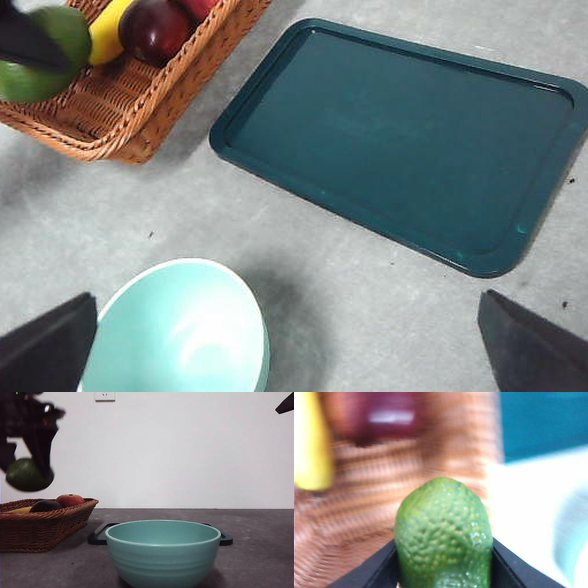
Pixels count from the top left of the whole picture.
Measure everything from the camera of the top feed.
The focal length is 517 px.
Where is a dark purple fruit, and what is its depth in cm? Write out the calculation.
Pixel: (152, 25)
Endpoints: (139, 58), (168, 0)
Span in the image = sqrt((168 - 139)^2 + (58 - 0)^2) = 65 px
Physical span: about 6.0 cm
Depth = focal length * physical span / span in the image = 517 * 6.0 / 65 = 47.7 cm
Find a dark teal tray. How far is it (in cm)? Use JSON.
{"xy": [407, 143], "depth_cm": 39.1}
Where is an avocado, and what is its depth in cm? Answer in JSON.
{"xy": [69, 32], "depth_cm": 42.9}
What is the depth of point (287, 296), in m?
0.361
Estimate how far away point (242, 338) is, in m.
0.354
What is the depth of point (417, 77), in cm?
42.1
